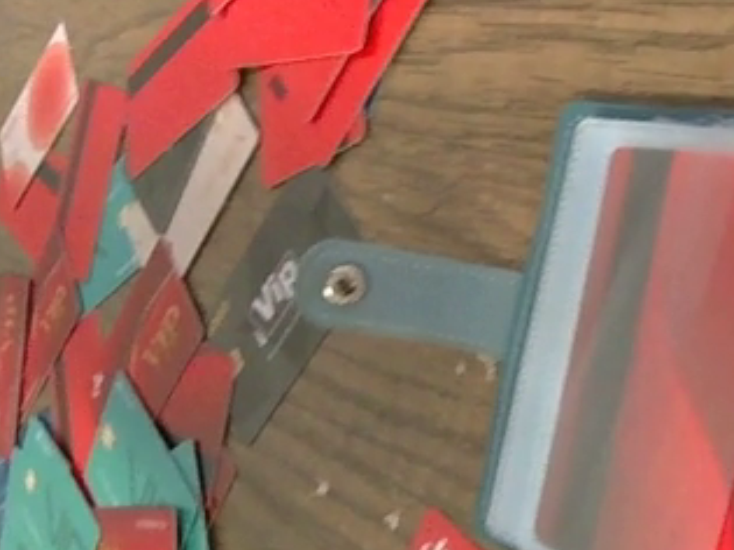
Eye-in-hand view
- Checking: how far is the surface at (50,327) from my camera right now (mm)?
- Seen from the camera, the surface at (50,327) lies at a depth of 448 mm.
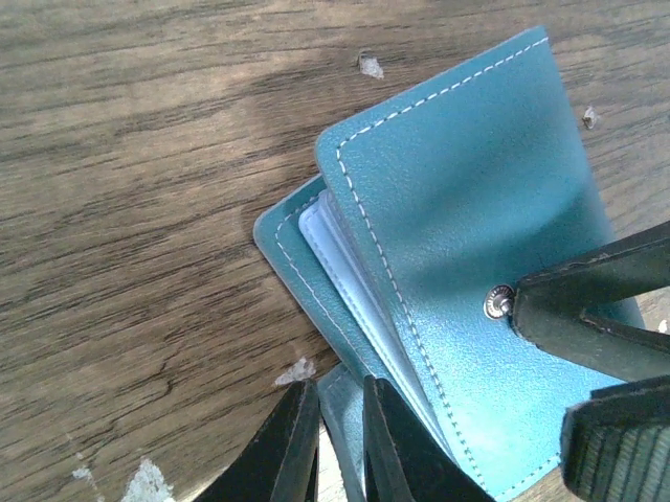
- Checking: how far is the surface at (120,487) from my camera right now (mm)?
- Seen from the camera, the surface at (120,487) lies at a depth of 86 mm.
